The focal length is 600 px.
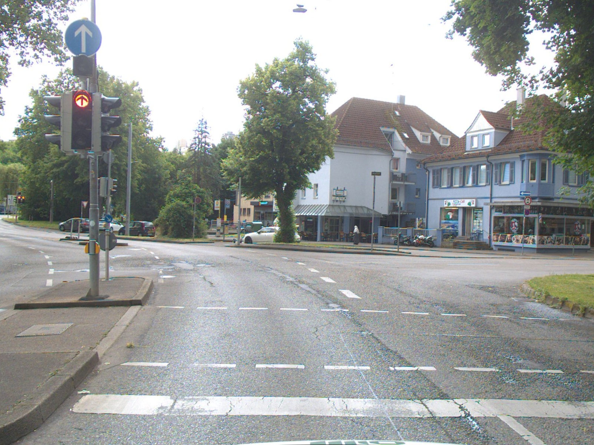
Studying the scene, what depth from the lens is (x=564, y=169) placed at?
1730 centimetres

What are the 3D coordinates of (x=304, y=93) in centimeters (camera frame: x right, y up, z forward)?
(48, 736, 3582)

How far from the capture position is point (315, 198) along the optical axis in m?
59.0

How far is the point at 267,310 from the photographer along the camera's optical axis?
10037 mm

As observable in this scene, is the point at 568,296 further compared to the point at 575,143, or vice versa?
the point at 575,143

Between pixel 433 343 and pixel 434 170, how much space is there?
47693mm

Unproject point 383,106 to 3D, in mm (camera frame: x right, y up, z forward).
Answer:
(9326, 11969, 64402)

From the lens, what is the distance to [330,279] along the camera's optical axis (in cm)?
1591

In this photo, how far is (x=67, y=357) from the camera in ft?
19.7

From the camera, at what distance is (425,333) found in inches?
329

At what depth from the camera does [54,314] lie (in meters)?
9.56

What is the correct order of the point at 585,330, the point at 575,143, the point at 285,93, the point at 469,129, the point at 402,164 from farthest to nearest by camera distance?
the point at 402,164 > the point at 469,129 > the point at 285,93 > the point at 575,143 > the point at 585,330

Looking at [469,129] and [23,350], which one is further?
[469,129]

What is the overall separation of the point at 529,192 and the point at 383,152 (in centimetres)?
1950

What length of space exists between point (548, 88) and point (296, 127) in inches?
768

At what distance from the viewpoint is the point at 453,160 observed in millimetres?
50638

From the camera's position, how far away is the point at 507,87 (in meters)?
18.4

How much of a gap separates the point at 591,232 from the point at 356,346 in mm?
43487

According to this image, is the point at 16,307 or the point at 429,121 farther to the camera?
the point at 429,121

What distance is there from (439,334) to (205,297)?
5085 mm

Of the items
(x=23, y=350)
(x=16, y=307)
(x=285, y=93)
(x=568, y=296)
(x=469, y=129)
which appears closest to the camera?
(x=23, y=350)

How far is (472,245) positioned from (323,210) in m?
16.1

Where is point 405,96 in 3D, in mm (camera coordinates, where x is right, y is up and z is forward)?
(12120, 13435, 66392)
